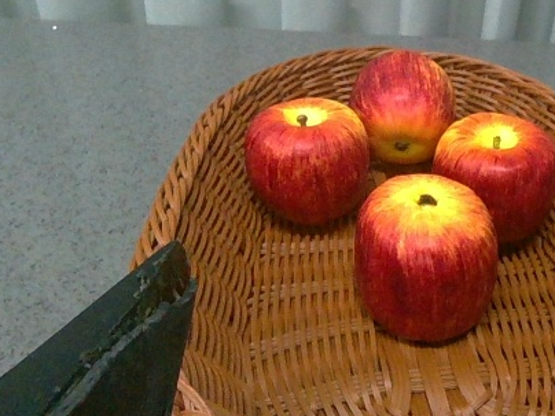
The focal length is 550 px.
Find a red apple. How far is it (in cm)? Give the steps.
Location: (502, 154)
Edges: (460, 120), (547, 214)
Span in pixels = sqrt((547 - 460)^2 + (214 - 120)^2) = 128 px
Actual span ≈ 6.8 cm
Distance = focal length * actual span / span in pixels = 550 * 6.8 / 128 = 29.2 cm
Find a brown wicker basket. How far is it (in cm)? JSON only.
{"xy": [291, 372], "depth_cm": 23.8}
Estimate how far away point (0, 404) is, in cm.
6.1
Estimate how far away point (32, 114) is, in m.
0.456
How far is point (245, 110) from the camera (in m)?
0.354
